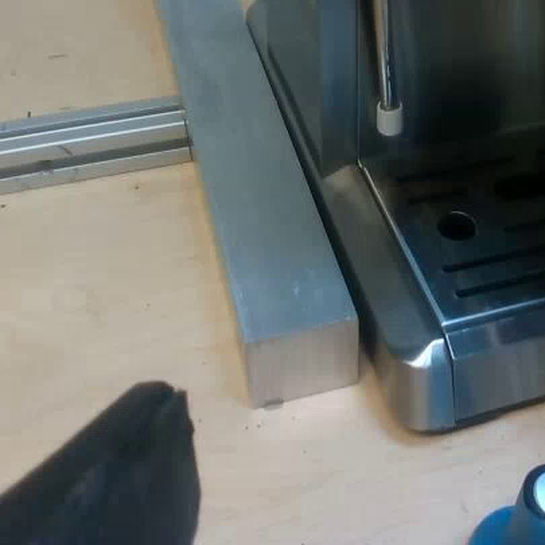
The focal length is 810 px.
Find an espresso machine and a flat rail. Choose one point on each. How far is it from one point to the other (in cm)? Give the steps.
Espresso machine: pixel (529, 77), depth ≈ 41.8 cm
Flat rail: pixel (58, 144), depth ≈ 47.0 cm
Gap in the image plane ≈ 26.2 cm
Depth gap = 47.0 - 41.8 = 5.2 cm
Straight-line distance = √(gap in the image plane² + depth gap²) = √(26.2² + 5.2²) = 26.7 cm
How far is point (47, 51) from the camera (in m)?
0.569
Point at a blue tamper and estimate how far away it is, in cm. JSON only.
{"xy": [541, 507], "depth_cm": 27.5}
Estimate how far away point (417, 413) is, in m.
0.355
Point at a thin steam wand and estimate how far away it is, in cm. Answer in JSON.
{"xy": [381, 51], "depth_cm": 37.2}
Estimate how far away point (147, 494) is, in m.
0.100
